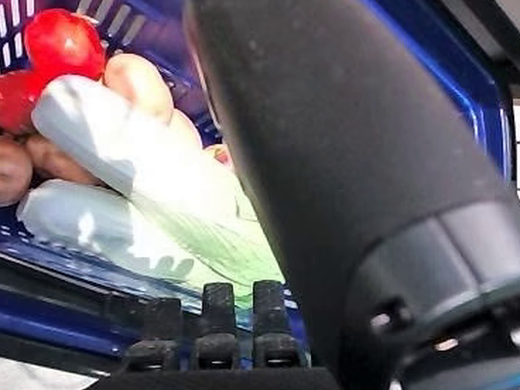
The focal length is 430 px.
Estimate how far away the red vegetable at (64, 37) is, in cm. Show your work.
Physical span ~ 4.8 cm
Opposite edges: (64, 10), (65, 73)
Span in the image = sqrt((65 - 64)**2 + (73 - 10)**2) = 63 px
Depth = focal length * physical span / span in the image = 430 * 4.8 / 63 = 32.8 cm
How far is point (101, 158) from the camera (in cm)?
34.9
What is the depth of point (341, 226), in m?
0.053
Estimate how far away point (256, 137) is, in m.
0.065
